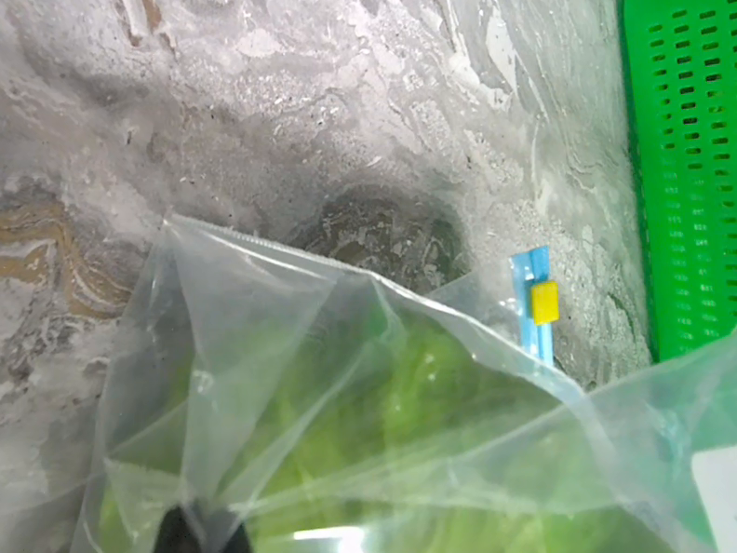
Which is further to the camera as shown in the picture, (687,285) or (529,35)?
(687,285)

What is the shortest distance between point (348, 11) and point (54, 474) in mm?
166

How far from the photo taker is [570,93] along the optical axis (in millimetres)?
340

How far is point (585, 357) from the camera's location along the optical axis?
35.0 centimetres

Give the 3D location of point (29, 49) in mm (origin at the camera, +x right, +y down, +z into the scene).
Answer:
(-81, -51, 131)

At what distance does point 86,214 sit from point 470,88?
0.180 m

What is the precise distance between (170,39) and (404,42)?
0.105 metres

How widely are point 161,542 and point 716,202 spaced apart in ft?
1.146

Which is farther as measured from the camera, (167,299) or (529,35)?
(529,35)

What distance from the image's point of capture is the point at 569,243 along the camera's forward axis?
33.8cm

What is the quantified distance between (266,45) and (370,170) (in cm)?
5.9

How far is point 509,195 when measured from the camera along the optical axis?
0.297 m

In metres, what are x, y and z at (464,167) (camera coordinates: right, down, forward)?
(0.036, -0.043, 0.271)

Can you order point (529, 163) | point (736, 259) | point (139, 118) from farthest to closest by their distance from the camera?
point (736, 259), point (529, 163), point (139, 118)

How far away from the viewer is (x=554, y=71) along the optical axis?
32.7 cm

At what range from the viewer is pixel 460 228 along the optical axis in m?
0.270

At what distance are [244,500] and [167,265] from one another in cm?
5.9

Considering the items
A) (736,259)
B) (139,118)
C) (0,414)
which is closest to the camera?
(0,414)

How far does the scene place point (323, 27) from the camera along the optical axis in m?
0.208

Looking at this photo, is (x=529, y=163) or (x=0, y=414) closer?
(x=0, y=414)

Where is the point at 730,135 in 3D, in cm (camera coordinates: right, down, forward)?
(17.1, -6.8, 35.7)

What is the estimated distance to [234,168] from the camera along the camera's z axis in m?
0.181

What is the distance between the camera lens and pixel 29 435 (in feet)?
0.452
